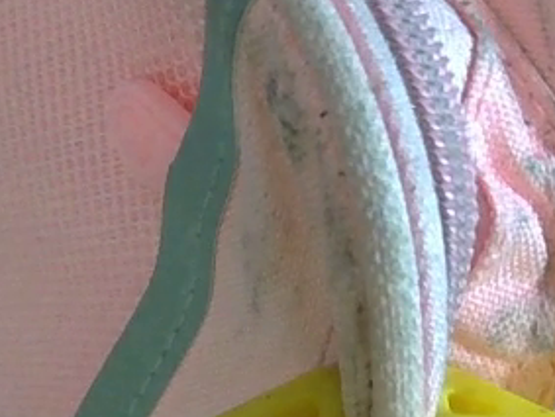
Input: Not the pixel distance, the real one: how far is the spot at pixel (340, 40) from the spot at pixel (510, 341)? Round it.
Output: 4 centimeters
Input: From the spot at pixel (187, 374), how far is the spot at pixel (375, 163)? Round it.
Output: 6 centimeters
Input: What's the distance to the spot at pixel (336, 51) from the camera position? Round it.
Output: 7 centimeters
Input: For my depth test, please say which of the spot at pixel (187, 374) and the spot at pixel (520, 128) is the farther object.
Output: The spot at pixel (187, 374)
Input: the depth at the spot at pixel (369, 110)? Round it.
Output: 7 centimeters
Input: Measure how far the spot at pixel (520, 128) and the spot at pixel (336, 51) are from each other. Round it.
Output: 3 centimeters
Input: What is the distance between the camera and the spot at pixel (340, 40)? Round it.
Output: 7 centimeters
